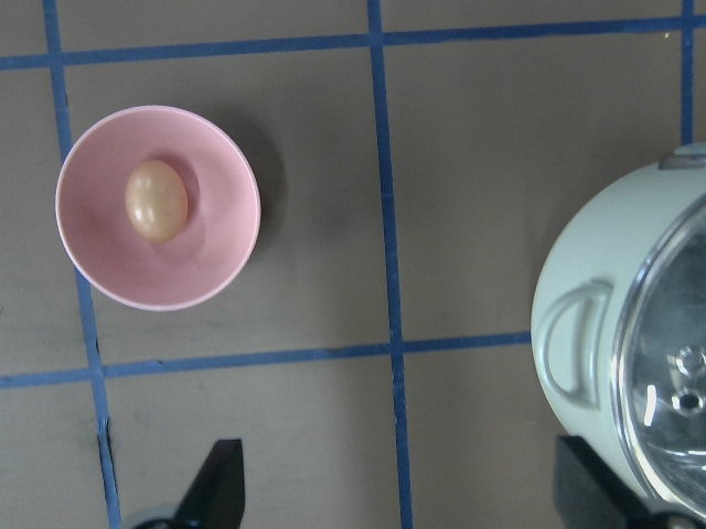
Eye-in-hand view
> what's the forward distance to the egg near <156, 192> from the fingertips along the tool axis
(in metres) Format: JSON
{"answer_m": 0.217}
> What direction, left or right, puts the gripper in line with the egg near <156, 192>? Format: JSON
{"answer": "left"}
